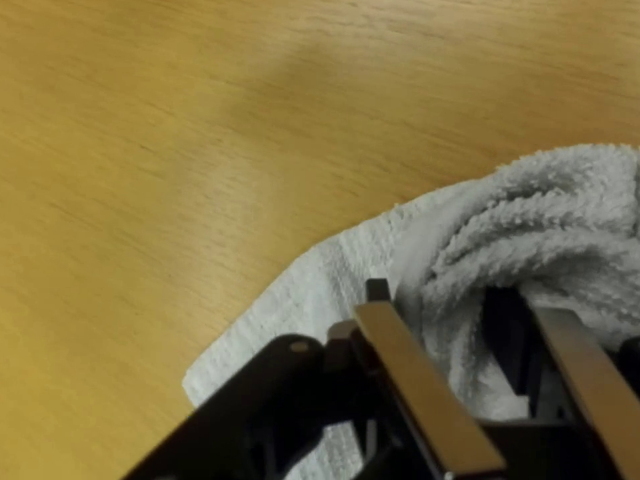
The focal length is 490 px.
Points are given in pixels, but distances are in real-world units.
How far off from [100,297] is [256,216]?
0.12m

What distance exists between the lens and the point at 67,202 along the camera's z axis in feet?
1.00

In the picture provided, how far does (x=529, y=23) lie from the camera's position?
0.597 feet

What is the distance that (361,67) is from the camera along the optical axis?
0.21 metres

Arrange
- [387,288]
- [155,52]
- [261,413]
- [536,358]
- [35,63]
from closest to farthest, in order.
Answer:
[261,413] → [536,358] → [387,288] → [155,52] → [35,63]

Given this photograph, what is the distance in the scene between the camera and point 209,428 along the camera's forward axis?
3.51 inches

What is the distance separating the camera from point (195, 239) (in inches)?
10.16

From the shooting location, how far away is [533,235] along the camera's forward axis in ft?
0.45

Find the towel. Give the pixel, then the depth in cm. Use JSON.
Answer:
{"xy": [561, 199], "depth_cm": 13.8}

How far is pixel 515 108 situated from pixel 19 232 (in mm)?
306

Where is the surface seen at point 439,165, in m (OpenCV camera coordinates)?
(0.049, -0.031, 0.199)

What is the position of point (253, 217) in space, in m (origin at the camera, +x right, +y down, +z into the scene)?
(-0.032, -0.011, 0.242)

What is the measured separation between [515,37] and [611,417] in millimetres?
151

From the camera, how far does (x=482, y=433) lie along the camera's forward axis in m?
0.08

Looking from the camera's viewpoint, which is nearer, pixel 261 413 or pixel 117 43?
pixel 261 413

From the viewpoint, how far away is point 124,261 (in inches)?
11.10

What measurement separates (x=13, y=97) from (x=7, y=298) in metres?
0.13

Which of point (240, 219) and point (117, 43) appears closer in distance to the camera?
point (240, 219)
